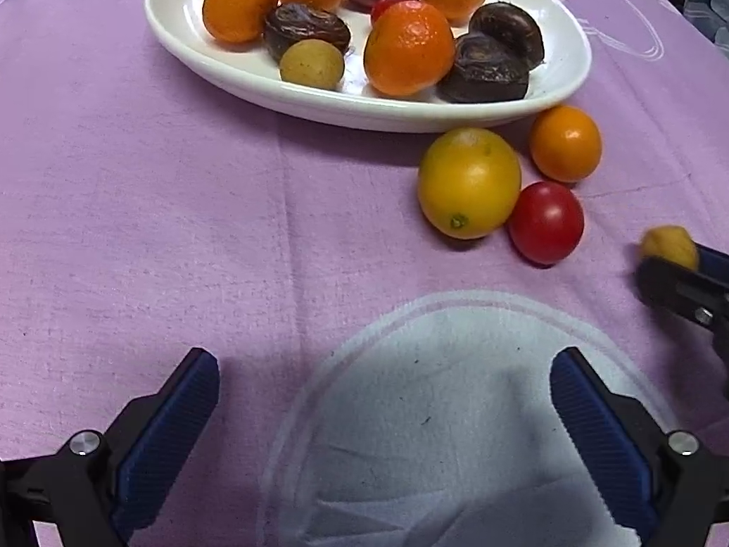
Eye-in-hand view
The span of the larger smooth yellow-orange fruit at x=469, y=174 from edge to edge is 3.5 cm.
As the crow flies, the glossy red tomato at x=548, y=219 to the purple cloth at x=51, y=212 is 19.2 cm.
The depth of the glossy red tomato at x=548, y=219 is 15.0 cm.
